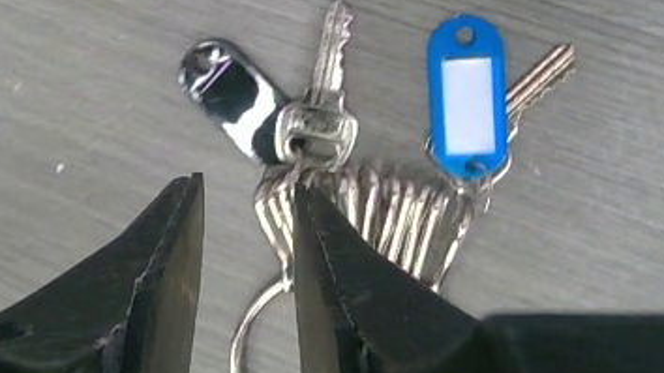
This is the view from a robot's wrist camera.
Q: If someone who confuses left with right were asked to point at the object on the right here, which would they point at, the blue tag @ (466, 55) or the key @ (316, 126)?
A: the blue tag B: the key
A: B: the key
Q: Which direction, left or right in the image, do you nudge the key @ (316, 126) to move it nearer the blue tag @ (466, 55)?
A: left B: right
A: B: right
